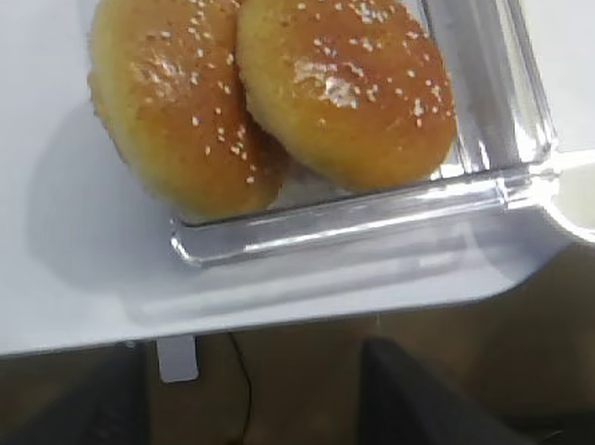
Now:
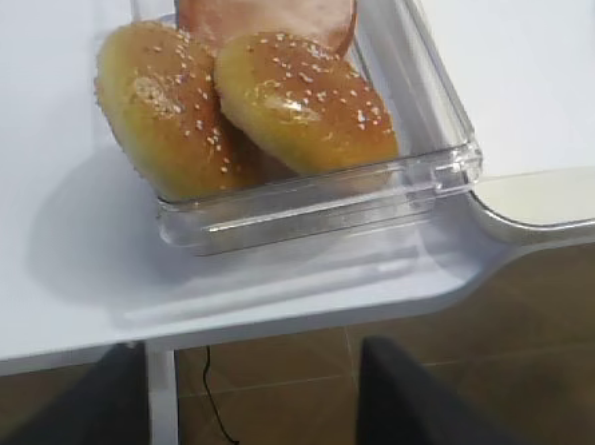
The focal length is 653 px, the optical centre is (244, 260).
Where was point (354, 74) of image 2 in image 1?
[413, 32]
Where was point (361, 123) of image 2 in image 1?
[418, 118]
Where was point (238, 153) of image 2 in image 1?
[267, 152]
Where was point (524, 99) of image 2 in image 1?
out of view
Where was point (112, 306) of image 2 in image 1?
[125, 297]
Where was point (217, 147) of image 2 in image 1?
[242, 156]
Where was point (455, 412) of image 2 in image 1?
on the gripper
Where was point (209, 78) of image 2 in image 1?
[231, 58]
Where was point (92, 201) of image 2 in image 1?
[93, 160]
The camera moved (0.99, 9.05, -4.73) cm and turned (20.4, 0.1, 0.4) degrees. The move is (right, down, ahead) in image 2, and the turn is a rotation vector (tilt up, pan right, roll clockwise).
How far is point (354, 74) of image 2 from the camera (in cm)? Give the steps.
Same point in image 1: (413, 32)
Lens distortion: small
Without the rotation = (413, 32) rotated by (-20.4, -0.1, -0.4) degrees = (402, 272)
Shift in y = 272 - 74 = 198 px
Pixels from centre = 272 - 260 = 12 px
Depth = (focal length * move down - pixels from centre * move ahead) / shift = (653 * 9.05 - 12 * (-4.73)) / 198 = (5909.65 - (-56.76)) / 198 = 5966.41 / 198 = 30.1 cm
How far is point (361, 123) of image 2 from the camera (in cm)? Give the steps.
Same point in image 1: (418, 118)
Lens distortion: small
Without the rotation = (418, 118) rotated by (-20.4, -0.1, -0.4) degrees = (414, 352)
Shift in y = 352 - 123 = 229 px
Pixels from centre = 352 - 260 = 92 px
Depth = (focal length * move down - pixels from centre * move ahead) / shift = (653 * 9.05 - 92 * (-4.73)) / 229 = (5909.65 - (-435.16)) / 229 = 6344.81 / 229 = 27.7 cm
